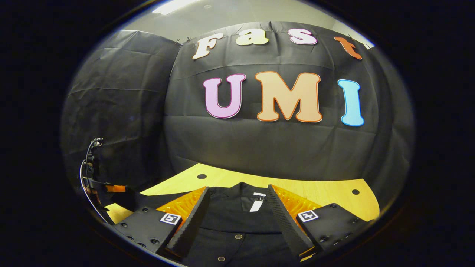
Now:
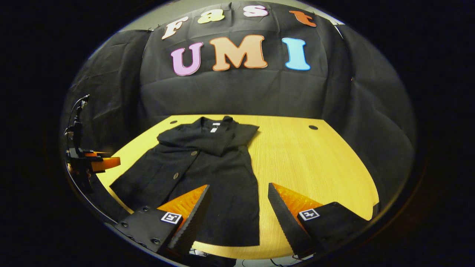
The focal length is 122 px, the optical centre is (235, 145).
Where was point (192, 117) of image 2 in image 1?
[225, 175]
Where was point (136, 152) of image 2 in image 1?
hidden
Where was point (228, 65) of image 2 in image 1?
[276, 115]
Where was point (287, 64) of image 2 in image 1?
[343, 119]
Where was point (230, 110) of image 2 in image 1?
[271, 172]
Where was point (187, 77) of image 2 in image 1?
[222, 121]
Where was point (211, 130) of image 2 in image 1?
[254, 204]
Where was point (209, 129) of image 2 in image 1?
[250, 201]
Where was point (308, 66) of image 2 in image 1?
[362, 121]
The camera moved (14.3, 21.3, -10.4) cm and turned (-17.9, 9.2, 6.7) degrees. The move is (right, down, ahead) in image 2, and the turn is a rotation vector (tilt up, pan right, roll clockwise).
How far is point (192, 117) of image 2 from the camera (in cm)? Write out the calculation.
Same point in image 1: (225, 175)
Lens distortion: too large to triangulate
Depth: about 83.3 cm
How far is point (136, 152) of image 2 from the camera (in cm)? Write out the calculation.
Same point in image 1: hidden, so can't triangulate
Depth: about 42.9 cm
